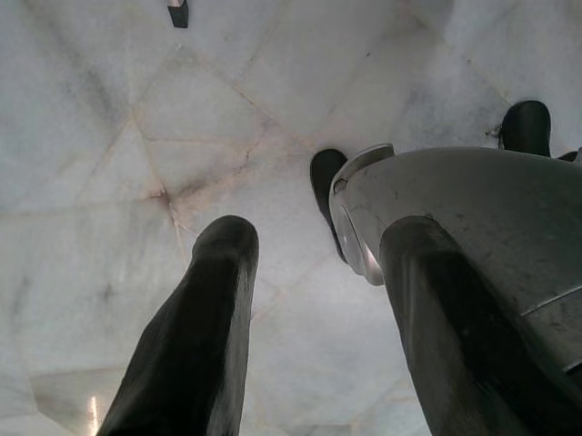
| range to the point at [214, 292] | 0.066 m |
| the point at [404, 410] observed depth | 0.663 m |
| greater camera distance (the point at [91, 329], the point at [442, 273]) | the point at [91, 329] |
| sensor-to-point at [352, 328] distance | 0.630 m |
